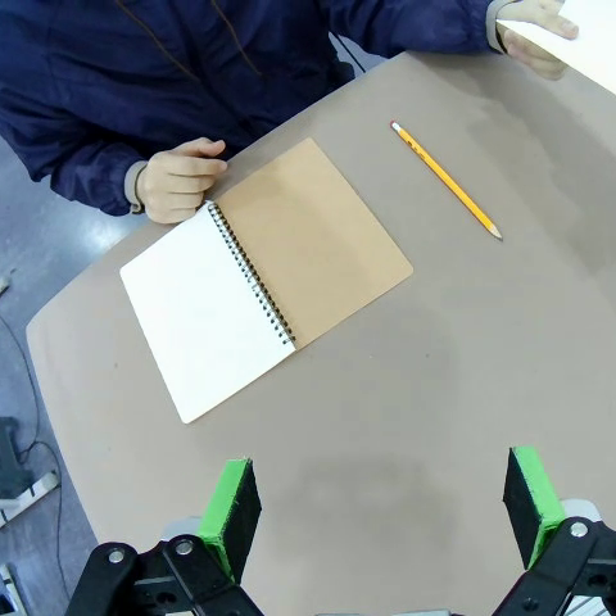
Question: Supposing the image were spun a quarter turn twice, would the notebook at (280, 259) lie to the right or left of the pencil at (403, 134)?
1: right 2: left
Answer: 1

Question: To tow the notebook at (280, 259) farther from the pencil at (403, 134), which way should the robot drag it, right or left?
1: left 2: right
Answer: 1

